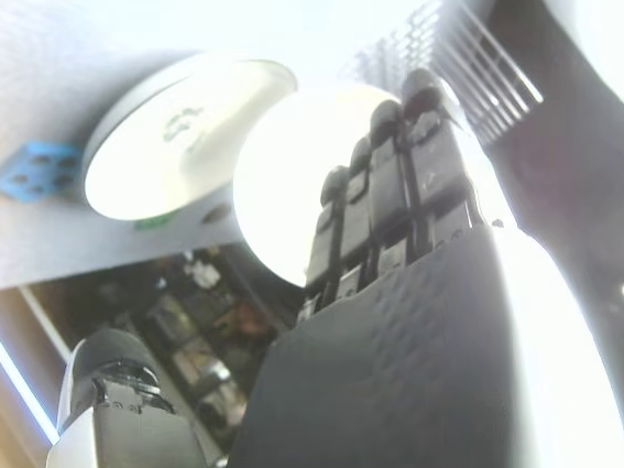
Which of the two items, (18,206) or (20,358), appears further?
(20,358)

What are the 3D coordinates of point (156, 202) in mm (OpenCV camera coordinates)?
(-138, -28, 328)

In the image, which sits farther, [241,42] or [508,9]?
[508,9]

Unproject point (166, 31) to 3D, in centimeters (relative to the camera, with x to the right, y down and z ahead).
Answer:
(-8.2, -11.4, 20.9)

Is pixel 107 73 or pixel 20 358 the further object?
pixel 20 358

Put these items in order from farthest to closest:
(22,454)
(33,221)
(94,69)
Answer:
(22,454) > (33,221) > (94,69)

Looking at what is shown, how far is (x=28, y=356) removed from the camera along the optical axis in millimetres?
510

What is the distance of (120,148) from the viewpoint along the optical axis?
0.807 ft

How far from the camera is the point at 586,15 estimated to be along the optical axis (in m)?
0.387

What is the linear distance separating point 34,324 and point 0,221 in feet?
1.247

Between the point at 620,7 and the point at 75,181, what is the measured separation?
53.4cm

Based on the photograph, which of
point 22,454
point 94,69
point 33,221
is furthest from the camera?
point 22,454

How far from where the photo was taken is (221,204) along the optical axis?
0.525 metres

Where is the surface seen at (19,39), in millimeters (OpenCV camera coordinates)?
(-128, -85, 161)

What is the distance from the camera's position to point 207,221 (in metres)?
0.550

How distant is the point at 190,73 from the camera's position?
0.679 ft

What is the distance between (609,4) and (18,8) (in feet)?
1.660

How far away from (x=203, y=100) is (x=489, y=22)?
48.2 cm

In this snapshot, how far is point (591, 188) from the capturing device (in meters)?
0.515

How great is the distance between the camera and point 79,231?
340mm

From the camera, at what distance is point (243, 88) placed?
0.287 metres

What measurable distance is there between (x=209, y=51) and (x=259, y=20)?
0.131 ft

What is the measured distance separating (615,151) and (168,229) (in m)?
0.607
